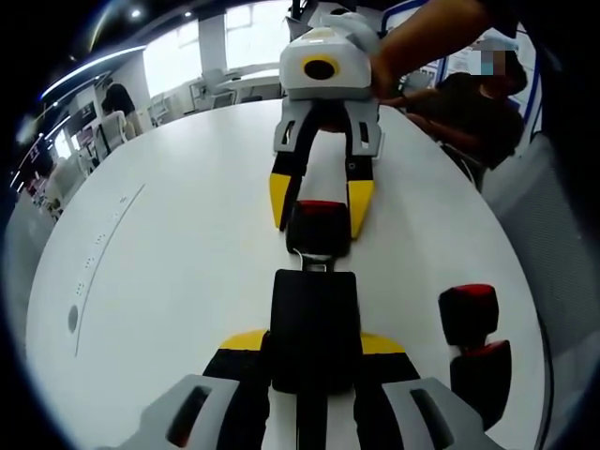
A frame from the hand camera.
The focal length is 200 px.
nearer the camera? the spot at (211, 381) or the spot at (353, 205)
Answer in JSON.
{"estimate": "spot at (211, 381)"}
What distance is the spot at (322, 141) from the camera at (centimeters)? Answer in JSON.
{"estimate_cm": 29.5}
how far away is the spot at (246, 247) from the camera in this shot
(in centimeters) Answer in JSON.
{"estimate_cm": 16.8}
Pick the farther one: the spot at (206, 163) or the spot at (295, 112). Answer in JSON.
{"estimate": "spot at (206, 163)"}
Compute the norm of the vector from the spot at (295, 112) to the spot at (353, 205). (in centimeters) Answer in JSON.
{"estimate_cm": 10.5}
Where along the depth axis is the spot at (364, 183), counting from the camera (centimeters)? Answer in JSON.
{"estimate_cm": 15.2}
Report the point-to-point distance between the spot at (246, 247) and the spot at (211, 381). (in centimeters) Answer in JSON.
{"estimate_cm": 12.4}
